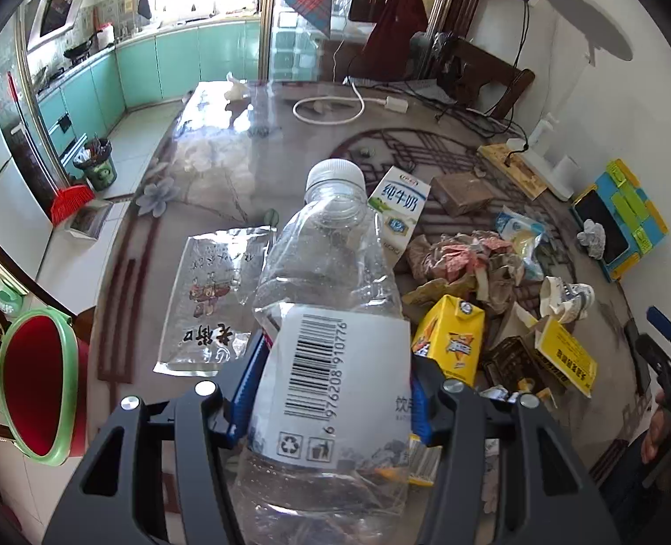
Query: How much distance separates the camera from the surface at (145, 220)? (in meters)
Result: 0.243
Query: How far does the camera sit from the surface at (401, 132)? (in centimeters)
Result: 41.9
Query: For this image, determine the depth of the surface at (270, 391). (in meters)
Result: 0.072
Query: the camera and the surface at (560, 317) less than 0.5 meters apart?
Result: Yes
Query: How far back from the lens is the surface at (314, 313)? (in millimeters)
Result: 86
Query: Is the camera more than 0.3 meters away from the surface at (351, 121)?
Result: Yes
